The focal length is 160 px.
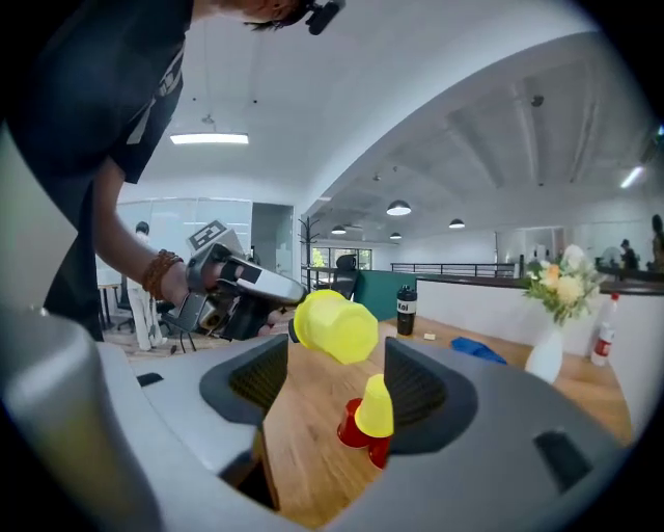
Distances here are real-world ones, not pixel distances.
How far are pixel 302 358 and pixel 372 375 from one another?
0.765 ft

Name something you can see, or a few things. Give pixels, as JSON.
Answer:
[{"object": "yellow cup", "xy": [335, 324]}]

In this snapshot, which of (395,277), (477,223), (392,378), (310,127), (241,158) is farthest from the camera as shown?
(477,223)

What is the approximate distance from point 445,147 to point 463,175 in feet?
4.440

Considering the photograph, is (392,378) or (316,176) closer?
(392,378)

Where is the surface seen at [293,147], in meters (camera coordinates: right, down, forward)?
(-0.814, -2.309, 2.649)

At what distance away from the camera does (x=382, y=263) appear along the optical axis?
246.57 inches

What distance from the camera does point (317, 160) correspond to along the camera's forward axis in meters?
2.540

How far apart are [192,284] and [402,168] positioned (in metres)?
4.176

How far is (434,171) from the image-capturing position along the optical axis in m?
3.174

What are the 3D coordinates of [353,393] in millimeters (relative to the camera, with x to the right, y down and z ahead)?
(48, 321, 320)

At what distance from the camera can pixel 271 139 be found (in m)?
2.397

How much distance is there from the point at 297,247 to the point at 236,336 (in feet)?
10.446

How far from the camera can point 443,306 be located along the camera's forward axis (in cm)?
68.7

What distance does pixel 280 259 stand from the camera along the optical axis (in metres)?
3.840

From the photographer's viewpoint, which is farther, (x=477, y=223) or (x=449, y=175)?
(x=477, y=223)

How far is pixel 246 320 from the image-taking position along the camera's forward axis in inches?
6.74

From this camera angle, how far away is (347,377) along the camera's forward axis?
1.245ft
